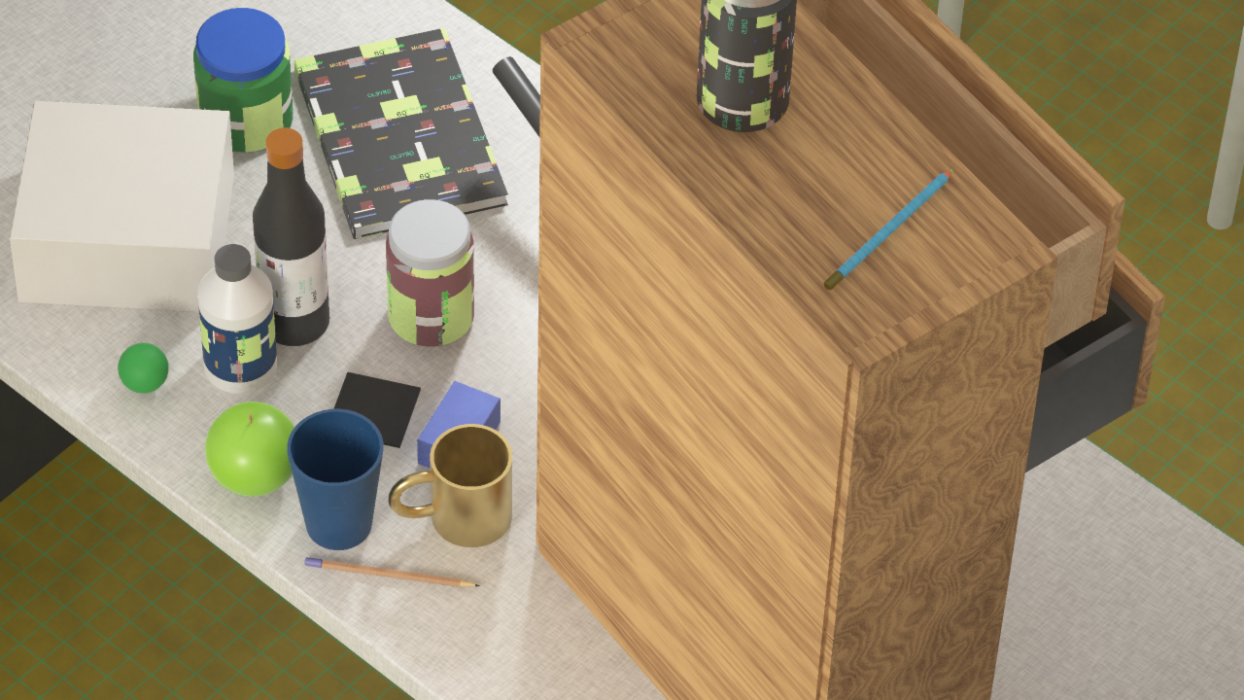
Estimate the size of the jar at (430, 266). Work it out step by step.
Real size ~ 12.9 cm
Endpoints: (430, 199), (430, 345)
Size in pixels = 345 - 199 = 146 px
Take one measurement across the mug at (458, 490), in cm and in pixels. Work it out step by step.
Real size ~ 9.6 cm
Endpoints: (437, 531), (491, 429)
Size in pixels = sqrt((491 - 437)**2 + (531 - 429)**2) = 115 px
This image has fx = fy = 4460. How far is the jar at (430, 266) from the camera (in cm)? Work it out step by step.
Distance from the camera = focal length * real size / size in pixels = 4460 * 12.9 / 146 = 394.1 cm
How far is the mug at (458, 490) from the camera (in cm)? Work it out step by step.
Distance from the camera = focal length * real size / size in pixels = 4460 * 9.6 / 115 = 372.3 cm
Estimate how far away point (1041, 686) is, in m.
3.595
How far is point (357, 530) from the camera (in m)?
3.646
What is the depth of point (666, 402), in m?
3.299
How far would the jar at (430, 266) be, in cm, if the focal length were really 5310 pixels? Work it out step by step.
Distance from the camera = focal length * real size / size in pixels = 5310 * 12.9 / 146 = 469.2 cm
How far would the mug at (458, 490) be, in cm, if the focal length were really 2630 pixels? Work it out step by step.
Distance from the camera = focal length * real size / size in pixels = 2630 * 9.6 / 115 = 219.5 cm
